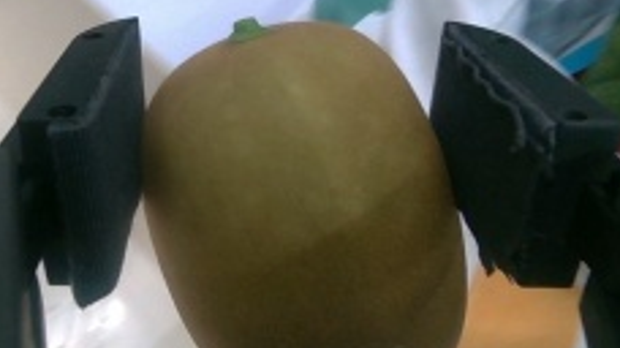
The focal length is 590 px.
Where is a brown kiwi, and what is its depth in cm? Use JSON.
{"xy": [300, 232], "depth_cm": 8.8}
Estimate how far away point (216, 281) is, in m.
0.094
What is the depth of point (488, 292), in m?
0.242
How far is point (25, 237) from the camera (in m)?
0.071
